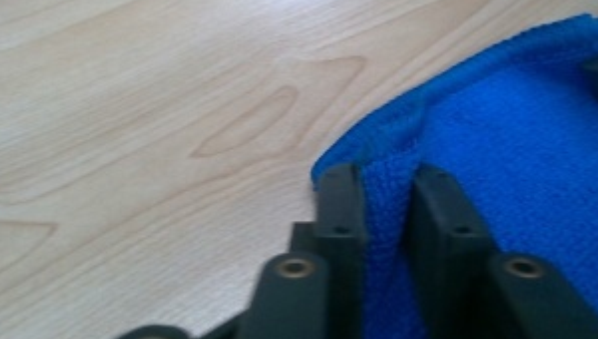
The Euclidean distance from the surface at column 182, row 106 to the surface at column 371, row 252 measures 7 cm.
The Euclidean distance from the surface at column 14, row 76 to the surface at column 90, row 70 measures 2 cm.
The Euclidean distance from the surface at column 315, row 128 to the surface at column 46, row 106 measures 8 cm.
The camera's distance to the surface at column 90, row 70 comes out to 14 cm.
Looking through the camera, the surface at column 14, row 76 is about 14 cm away.
